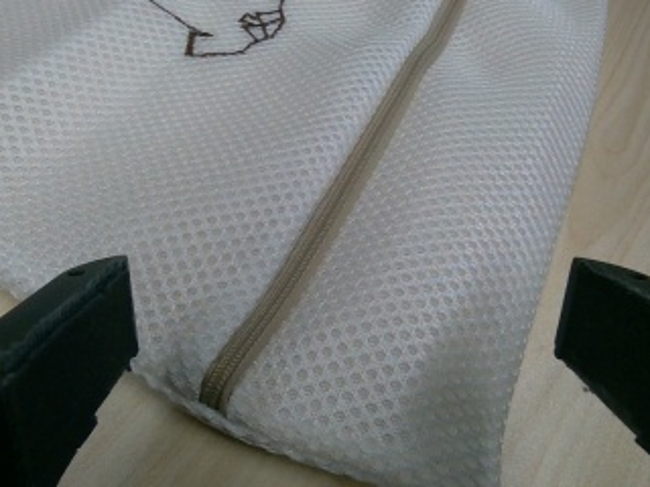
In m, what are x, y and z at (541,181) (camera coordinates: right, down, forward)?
(0.076, -0.022, 0.159)

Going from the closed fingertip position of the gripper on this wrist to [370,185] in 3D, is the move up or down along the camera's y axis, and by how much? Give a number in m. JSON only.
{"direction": "up", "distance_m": 0.027}

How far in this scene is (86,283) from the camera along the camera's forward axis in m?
0.071

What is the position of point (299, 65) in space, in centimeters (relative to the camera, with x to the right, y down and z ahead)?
(-1.1, -7.3, 18.1)

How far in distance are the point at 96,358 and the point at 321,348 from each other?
5.0 cm

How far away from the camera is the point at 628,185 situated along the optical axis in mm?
172

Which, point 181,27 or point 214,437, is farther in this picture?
point 181,27

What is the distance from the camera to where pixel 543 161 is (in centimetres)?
16.3

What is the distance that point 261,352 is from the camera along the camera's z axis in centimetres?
10.4

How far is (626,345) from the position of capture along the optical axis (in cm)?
7.7

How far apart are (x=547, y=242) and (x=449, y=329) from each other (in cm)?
5.9

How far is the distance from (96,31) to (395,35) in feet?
0.405

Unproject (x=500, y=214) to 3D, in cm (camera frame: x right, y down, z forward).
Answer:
(5.5, -0.9, 14.2)

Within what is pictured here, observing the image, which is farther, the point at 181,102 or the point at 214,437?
the point at 181,102

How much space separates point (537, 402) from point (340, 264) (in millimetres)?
67

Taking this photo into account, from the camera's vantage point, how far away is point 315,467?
3.78 inches

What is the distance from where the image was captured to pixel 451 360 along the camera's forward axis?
0.108m

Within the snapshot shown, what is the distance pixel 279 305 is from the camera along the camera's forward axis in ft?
0.372

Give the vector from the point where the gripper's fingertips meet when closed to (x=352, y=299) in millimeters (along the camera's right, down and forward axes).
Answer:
(2, 7, 1)

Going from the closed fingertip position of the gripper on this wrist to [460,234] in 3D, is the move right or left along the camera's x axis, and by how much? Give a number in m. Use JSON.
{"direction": "right", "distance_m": 0.035}

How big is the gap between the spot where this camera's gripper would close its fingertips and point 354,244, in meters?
0.017

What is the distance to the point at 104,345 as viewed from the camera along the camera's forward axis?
7.4 centimetres

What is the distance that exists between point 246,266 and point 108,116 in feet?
0.286

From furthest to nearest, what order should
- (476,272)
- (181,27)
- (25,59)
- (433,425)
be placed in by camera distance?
(181,27) > (25,59) > (476,272) > (433,425)

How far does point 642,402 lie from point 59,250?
136 millimetres

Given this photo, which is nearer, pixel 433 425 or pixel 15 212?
pixel 433 425

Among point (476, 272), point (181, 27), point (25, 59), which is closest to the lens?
point (476, 272)
